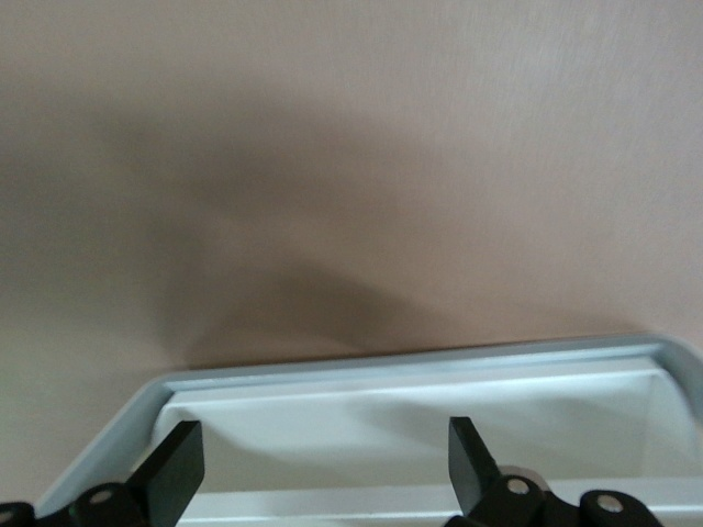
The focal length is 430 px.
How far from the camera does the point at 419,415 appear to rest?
0.211 metres

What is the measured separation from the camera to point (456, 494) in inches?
5.44

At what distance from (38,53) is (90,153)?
0.149ft

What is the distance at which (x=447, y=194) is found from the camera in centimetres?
19.3

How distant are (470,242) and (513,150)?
44 millimetres

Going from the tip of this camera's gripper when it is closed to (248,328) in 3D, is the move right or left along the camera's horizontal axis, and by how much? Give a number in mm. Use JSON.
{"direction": "left", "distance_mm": 48}

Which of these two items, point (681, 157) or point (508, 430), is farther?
point (508, 430)

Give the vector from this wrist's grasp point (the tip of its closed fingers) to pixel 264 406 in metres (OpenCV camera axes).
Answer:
(-0.037, 0.010, 0.056)

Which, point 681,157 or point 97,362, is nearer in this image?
point 681,157

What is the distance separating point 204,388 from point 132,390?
0.067 m

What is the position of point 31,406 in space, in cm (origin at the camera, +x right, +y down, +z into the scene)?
(-21.7, 9.3, 28.3)

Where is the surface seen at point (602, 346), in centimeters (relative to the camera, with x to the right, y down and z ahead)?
(11.8, 3.7, 20.2)

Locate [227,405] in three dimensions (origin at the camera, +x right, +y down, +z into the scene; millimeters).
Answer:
(-67, 72, 223)

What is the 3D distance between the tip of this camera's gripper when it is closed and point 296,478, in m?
0.095

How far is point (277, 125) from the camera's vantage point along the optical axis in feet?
0.624

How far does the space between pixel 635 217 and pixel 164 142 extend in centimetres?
21.8

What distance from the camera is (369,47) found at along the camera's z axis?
0.569 feet

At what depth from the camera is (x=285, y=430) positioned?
0.738 feet

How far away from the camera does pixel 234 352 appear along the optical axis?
9.59 inches

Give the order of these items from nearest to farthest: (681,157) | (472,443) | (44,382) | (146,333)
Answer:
(472,443) < (681,157) < (146,333) < (44,382)

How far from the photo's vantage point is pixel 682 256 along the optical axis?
0.191m

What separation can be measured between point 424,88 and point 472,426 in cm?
13.3

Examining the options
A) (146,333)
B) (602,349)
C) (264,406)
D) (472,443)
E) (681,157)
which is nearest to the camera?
(472,443)

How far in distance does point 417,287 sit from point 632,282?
100 mm

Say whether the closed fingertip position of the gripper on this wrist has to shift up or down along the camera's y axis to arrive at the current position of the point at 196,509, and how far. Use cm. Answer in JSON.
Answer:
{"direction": "down", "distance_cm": 3.1}

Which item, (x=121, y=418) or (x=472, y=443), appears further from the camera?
(x=121, y=418)

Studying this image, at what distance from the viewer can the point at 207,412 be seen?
22.6cm
